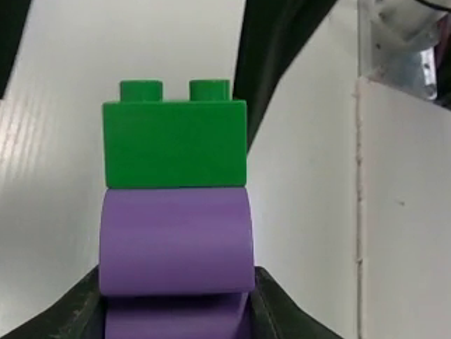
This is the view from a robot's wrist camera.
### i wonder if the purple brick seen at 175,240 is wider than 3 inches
no

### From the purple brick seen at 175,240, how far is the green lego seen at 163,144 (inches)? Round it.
1 inch

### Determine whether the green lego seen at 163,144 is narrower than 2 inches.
yes

